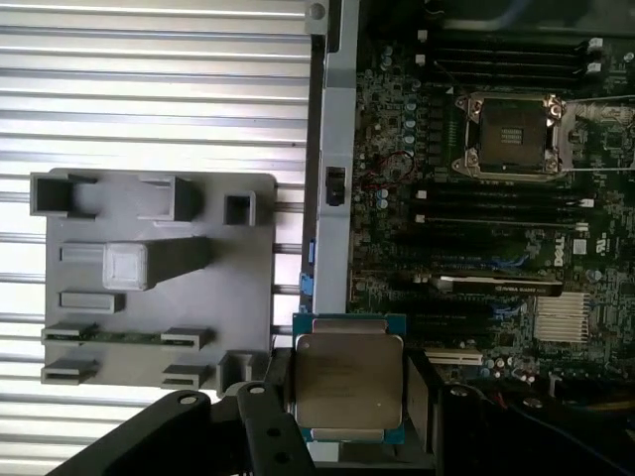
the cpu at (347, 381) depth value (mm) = 156
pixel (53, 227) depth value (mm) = 371
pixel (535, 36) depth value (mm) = 341
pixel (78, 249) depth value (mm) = 362
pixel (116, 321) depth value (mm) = 374
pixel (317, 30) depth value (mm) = 213
